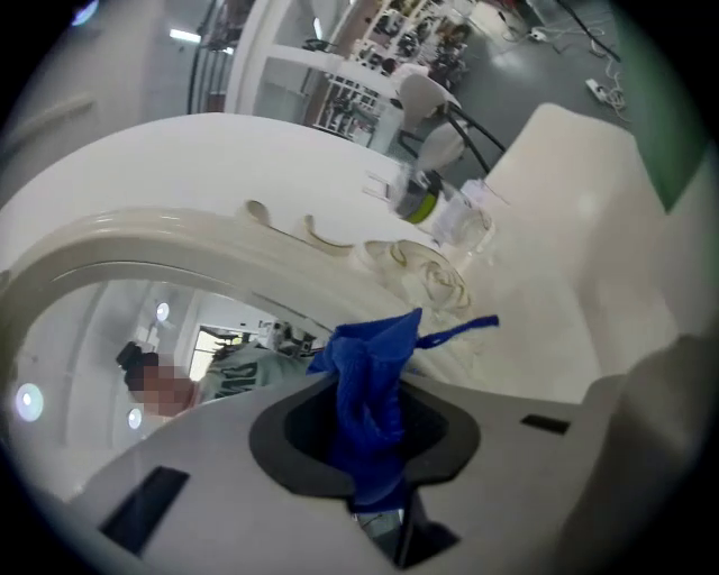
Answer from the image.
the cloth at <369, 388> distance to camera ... 81 mm
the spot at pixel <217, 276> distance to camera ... 103 mm
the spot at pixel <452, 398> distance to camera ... 66 mm
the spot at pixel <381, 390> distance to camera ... 81 mm
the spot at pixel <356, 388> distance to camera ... 78 mm
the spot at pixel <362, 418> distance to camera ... 76 mm
